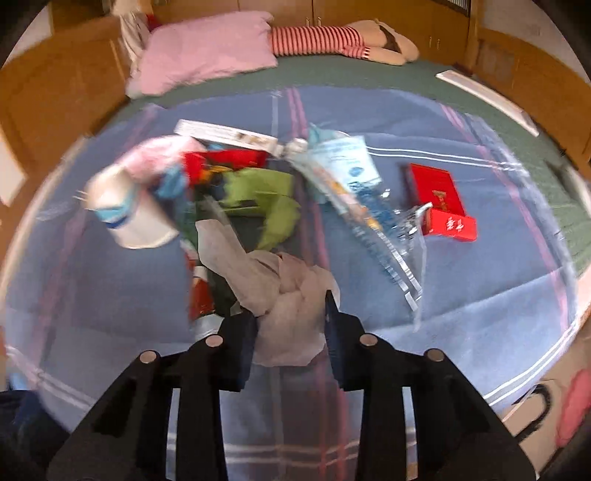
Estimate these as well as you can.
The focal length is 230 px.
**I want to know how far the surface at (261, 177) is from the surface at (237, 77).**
582 millimeters

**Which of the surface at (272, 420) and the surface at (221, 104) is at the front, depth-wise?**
the surface at (272, 420)

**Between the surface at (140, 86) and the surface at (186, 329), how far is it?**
863 millimeters

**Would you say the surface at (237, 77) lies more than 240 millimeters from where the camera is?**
yep

